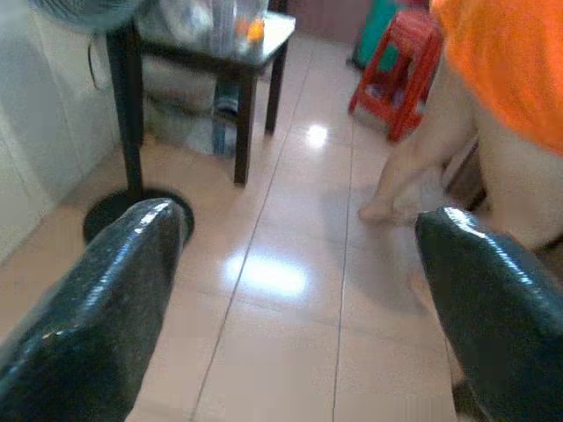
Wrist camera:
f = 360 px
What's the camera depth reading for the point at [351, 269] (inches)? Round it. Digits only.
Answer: 41
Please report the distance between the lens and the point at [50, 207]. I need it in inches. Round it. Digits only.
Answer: 38
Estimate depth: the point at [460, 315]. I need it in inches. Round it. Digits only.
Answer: 3
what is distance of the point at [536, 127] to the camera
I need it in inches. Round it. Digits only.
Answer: 21
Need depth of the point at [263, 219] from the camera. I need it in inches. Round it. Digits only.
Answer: 44
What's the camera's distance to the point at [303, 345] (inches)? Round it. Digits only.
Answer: 34
